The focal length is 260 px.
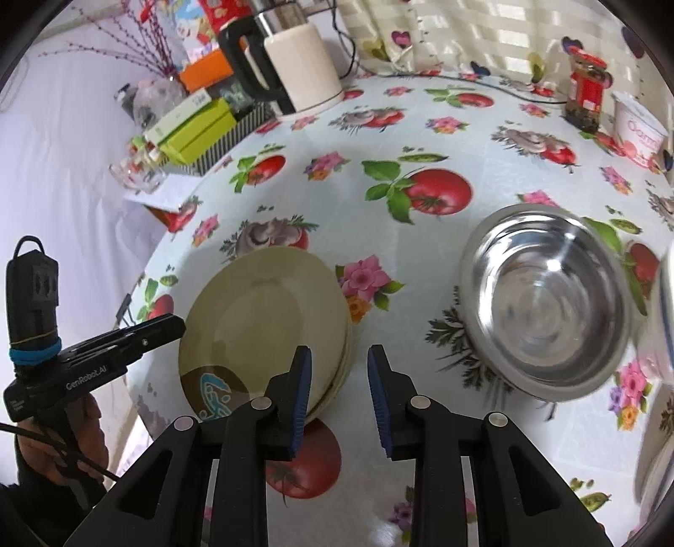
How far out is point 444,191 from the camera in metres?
0.216

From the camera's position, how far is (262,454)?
6.2 centimetres

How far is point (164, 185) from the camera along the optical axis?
522 mm

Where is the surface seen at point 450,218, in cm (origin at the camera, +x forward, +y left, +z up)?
(20.1, -9.7, 5.8)

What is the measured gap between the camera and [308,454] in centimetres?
15.0

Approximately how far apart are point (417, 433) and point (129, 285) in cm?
128.5

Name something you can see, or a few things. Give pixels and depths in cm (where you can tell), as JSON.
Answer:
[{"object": "cream electric kettle", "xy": [295, 67], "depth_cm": 31.7}, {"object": "stainless steel bowl", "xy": [548, 299], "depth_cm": 14.1}, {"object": "red-lidded jar", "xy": [586, 93]}]

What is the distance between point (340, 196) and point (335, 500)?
0.266 meters

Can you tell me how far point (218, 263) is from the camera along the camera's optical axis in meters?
0.274

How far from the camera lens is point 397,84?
382 millimetres

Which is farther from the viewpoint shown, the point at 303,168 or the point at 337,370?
the point at 303,168

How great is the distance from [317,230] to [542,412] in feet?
0.783

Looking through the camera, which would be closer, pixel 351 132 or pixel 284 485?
pixel 284 485

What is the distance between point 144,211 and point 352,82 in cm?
96.4

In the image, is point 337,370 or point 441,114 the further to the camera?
point 441,114

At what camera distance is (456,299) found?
16.8cm

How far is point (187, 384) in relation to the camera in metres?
0.170

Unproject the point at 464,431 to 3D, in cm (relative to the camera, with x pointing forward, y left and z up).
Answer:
(6.6, -4.1, -4.6)
